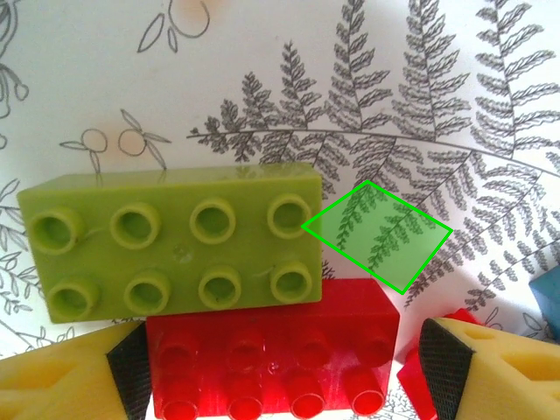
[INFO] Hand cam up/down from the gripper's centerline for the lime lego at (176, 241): up
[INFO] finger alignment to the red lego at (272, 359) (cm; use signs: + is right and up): (-0.4, -0.1)
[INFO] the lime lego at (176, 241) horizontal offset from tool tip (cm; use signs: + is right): -2.6
